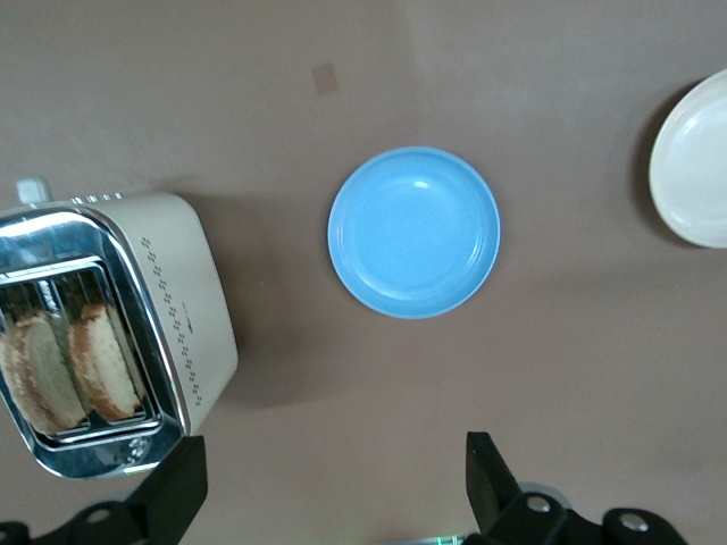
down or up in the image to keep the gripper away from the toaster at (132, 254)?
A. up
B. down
B. down
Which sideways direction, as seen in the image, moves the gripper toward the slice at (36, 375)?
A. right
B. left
B. left
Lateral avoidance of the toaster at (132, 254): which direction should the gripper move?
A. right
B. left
A. right
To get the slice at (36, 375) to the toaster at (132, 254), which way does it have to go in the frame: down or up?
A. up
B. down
A. up
